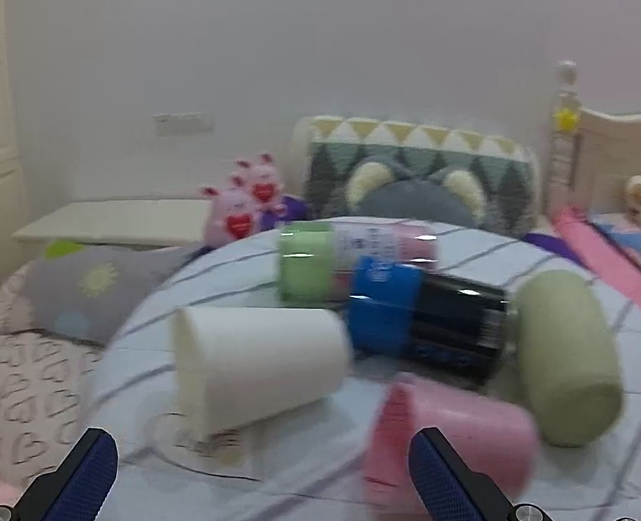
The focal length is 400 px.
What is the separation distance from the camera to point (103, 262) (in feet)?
3.35

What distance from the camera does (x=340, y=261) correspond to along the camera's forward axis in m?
0.32

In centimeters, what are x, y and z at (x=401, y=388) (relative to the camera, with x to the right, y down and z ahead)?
(3.7, 5.5, 17.0)

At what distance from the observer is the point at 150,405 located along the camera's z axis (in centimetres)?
21.7

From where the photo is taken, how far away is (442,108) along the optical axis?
118.0 cm

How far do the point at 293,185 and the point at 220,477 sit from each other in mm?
1055

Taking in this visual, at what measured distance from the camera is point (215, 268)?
39.4cm

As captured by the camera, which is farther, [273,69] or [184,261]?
[273,69]

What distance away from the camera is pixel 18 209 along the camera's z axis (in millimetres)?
1535

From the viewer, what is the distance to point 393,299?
256mm

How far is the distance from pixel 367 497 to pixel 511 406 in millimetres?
83

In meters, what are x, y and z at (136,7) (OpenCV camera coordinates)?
(-0.627, -0.985, 1.182)

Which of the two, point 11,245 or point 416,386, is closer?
point 416,386

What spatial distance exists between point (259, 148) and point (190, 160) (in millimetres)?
279

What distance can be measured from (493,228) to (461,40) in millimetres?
598

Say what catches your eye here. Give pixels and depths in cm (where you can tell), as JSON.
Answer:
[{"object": "blue-and-black cup", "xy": [426, 323], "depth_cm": 25.0}, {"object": "white cup", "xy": [256, 369], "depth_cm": 18.6}, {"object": "low white table", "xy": [119, 219], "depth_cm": 132.0}, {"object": "patterned cushion", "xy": [420, 173], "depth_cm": 106.5}, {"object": "olive cup", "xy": [566, 356], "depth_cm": 20.2}, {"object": "pink cup", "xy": [452, 434]}]

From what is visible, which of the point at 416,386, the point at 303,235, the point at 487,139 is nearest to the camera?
the point at 416,386

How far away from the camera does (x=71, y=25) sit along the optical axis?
1.23m
